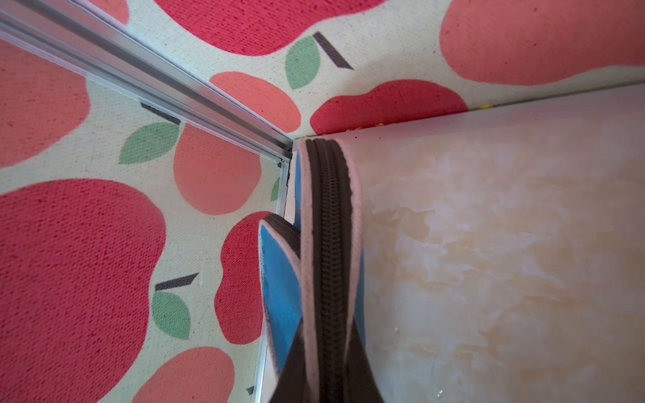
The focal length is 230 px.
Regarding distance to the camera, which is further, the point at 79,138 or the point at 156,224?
the point at 156,224

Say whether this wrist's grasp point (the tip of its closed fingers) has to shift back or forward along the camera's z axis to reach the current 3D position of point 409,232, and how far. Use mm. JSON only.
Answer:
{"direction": "forward", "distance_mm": 127}

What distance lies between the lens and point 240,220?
0.327 metres

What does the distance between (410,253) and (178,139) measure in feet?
0.907

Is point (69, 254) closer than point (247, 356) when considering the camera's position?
Yes

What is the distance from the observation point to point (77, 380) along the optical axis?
0.189 m

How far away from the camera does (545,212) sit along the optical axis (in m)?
0.172

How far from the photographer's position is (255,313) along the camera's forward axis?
349mm

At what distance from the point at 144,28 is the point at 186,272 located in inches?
8.95

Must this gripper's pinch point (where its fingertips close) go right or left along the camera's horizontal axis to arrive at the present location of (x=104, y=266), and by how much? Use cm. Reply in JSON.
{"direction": "left", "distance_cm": 19.4}

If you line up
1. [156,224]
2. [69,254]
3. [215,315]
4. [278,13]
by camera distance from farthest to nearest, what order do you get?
[215,315], [156,224], [69,254], [278,13]

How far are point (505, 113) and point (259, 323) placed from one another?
15.63 inches

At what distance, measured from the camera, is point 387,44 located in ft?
0.562

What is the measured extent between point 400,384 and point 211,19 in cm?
32.5

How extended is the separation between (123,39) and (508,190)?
341 mm

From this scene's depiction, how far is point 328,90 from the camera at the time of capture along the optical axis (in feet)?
0.766

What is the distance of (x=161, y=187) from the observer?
24.3 centimetres

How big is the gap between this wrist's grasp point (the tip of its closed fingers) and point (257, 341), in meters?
0.320

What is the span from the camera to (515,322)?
0.170 meters

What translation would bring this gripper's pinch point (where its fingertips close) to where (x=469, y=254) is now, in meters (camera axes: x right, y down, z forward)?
(0.129, -0.006, 0.097)

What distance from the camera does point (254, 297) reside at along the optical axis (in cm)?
34.9

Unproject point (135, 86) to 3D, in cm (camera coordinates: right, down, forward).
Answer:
(-17.2, -9.8, 21.1)

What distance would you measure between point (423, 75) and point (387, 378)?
10.20 inches

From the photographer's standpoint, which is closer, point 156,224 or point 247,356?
point 156,224

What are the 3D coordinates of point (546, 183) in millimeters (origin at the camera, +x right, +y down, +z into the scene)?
(176, -11, 174)

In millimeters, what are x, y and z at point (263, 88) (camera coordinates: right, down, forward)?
(-60, -111, 244)

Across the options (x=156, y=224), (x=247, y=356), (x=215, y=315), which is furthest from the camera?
(x=247, y=356)
